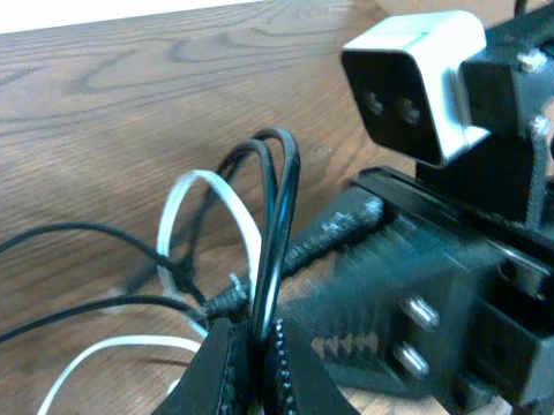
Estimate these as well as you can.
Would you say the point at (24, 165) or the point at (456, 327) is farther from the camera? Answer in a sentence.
That's the point at (24, 165).

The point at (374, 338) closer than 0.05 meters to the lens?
No.

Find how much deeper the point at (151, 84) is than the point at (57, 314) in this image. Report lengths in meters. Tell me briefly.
By about 0.168 meters.

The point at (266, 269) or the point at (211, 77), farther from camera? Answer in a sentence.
The point at (211, 77) is deeper.

